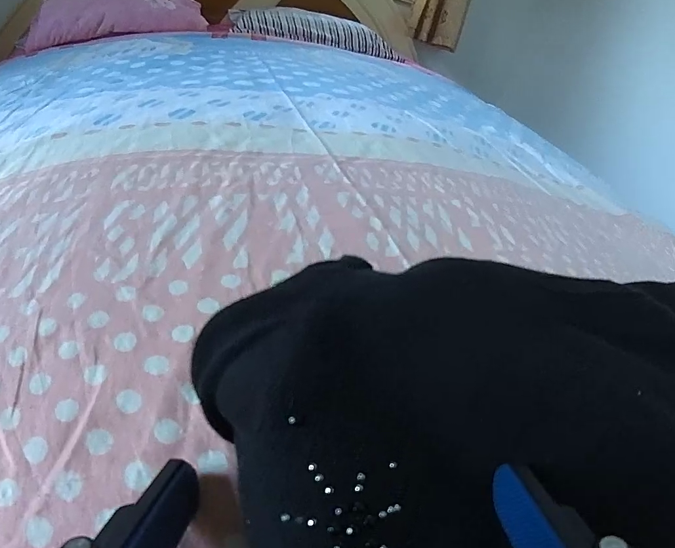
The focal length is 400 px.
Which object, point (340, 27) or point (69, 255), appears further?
point (340, 27)

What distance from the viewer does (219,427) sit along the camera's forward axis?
116 mm

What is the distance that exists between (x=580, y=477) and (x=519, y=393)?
3.2 cm

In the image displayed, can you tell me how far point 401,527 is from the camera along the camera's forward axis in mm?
84

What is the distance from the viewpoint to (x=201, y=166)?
27.7cm

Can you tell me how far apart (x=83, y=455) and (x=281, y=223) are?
16.6cm

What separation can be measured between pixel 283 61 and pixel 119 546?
86.1cm

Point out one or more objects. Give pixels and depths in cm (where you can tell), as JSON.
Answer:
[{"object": "pink pillow", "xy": [113, 16]}, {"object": "striped pillow", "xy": [315, 29], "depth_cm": 127.3}]

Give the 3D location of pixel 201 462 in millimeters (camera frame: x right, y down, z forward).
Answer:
(-44, 58, 112)

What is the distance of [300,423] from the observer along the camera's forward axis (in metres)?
0.10

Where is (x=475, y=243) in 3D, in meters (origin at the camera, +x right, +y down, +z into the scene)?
(0.095, -0.024, 0.269)

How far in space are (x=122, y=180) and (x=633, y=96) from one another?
1.90 metres

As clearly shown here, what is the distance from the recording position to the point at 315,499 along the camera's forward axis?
0.285 ft

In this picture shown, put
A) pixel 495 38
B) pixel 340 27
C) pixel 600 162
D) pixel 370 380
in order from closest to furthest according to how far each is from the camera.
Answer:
1. pixel 370 380
2. pixel 340 27
3. pixel 600 162
4. pixel 495 38

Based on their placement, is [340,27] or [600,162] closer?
[340,27]

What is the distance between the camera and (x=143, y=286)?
17.0 cm

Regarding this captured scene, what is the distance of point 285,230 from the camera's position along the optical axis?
0.749 ft

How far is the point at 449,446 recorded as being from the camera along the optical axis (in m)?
0.10
